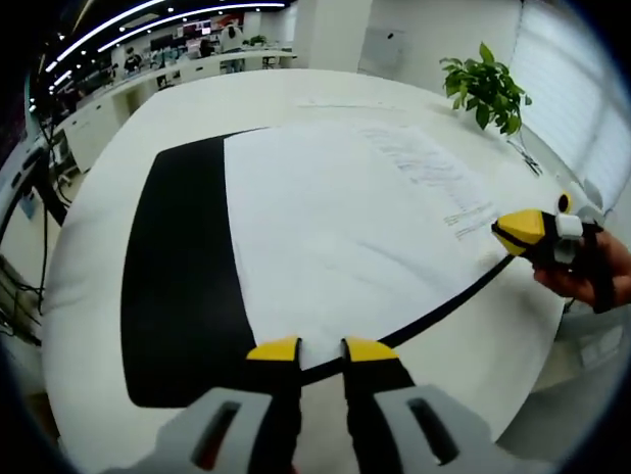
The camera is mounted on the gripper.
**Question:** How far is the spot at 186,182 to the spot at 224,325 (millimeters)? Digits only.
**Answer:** 168

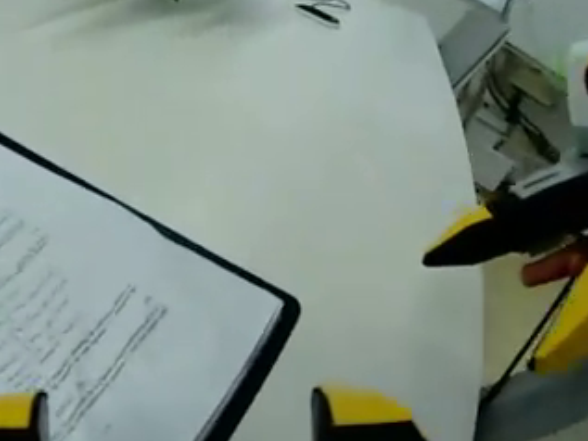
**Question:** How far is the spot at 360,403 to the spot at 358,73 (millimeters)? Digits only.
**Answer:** 550

